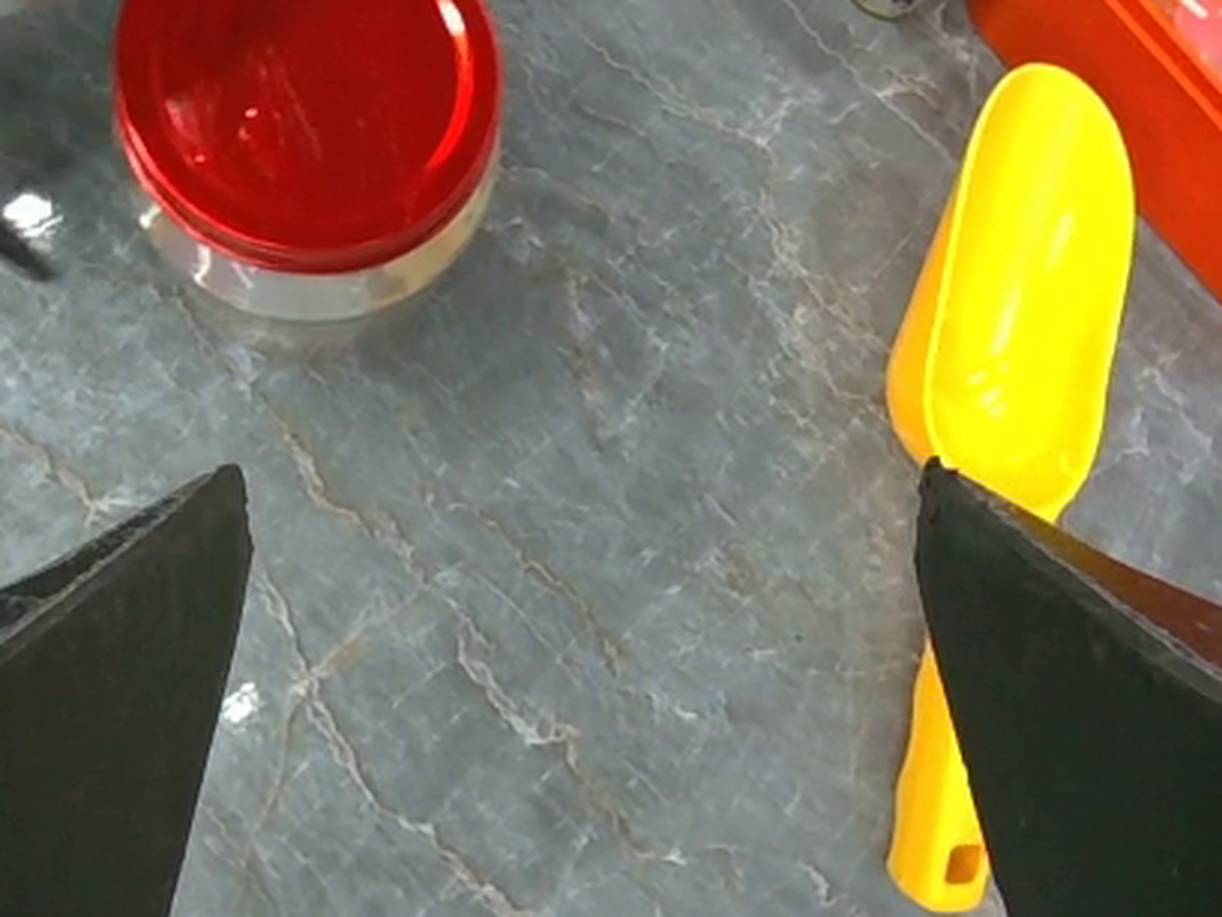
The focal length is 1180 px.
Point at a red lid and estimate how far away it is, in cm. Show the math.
Location: (306, 49)
Endpoints: (115, 80), (498, 80)
Span in pixels = 498 - 115 = 383 px
True span ≈ 6.2 cm
Distance from the camera = focal length × true span / span in pixels = 1180 × 6.2 / 383 = 19.1 cm
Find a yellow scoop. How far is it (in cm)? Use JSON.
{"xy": [1004, 349], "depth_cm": 31.4}
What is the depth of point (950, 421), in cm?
31.8
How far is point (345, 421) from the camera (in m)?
0.312
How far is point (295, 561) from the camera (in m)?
0.305
